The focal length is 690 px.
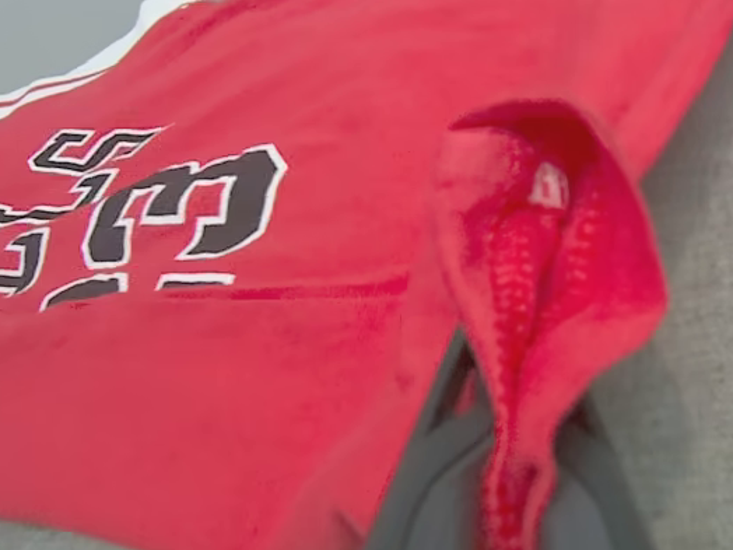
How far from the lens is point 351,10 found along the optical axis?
0.853ft

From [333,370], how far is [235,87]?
147 millimetres

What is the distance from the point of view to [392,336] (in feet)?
0.485

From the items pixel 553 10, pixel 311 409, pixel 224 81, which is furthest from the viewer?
pixel 224 81

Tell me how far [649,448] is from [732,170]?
0.063 meters

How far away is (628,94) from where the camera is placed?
152 mm

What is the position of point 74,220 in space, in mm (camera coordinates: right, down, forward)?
(-97, -18, 256)

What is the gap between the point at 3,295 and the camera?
0.252 meters

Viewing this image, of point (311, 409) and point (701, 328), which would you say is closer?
point (701, 328)

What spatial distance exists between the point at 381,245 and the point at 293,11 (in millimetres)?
162

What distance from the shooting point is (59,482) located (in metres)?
0.181

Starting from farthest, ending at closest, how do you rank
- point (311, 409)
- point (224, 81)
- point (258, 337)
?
point (224, 81)
point (258, 337)
point (311, 409)

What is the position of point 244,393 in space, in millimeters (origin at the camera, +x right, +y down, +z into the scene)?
(-27, 27, 163)

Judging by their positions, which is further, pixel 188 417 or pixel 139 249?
pixel 139 249

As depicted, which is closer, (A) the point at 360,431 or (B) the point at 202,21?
(A) the point at 360,431

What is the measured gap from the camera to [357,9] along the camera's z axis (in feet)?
0.852

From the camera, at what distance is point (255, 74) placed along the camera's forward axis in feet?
0.863

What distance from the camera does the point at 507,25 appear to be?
208 mm

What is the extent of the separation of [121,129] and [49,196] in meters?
0.037

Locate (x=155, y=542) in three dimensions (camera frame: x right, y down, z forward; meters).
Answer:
(-0.044, 0.056, 0.154)

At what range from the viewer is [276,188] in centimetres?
20.6

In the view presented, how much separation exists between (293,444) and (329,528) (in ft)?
0.082

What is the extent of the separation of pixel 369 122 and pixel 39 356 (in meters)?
0.114
